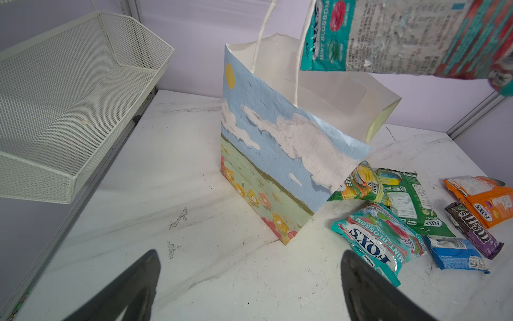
* **fingertip distance (the teal packet @ (380,244)):** 354 millimeters
